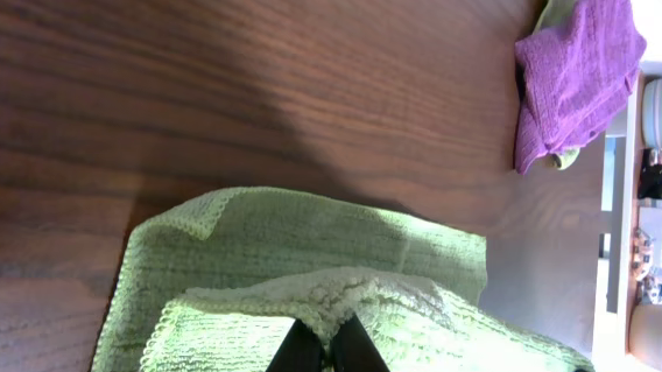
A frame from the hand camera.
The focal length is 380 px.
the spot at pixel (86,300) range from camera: 123 millimeters
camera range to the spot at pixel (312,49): 190 millimeters
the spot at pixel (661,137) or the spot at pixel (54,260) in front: the spot at pixel (54,260)
